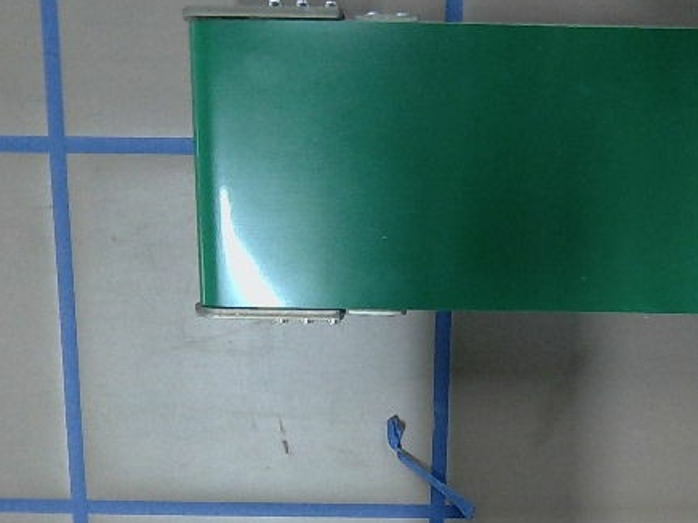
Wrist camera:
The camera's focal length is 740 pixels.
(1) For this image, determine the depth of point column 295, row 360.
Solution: ~485 millimetres
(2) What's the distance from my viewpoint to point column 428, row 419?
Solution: ~484 millimetres
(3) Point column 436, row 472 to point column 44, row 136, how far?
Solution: ~327 millimetres
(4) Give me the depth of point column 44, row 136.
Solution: ~477 millimetres
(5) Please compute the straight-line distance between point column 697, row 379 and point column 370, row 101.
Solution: ~283 millimetres
